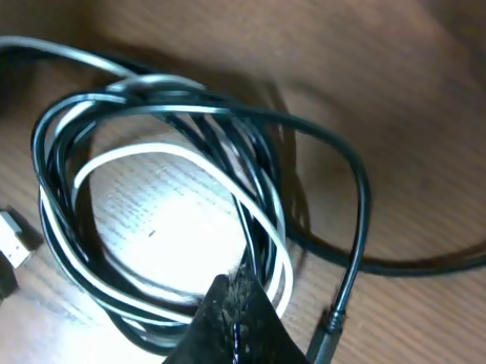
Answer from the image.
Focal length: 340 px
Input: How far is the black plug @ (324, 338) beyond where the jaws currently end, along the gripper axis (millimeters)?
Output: 32 mm
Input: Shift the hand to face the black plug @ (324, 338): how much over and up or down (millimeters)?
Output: 41 mm to the right and 47 mm down
